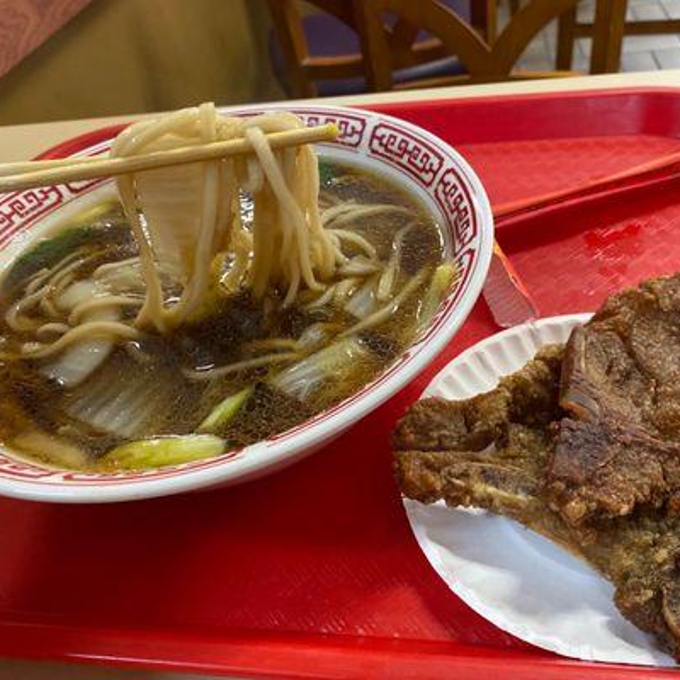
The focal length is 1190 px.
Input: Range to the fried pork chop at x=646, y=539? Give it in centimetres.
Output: 44.8 cm
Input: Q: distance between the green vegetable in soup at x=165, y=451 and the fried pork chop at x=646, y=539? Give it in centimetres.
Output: 19.3 cm
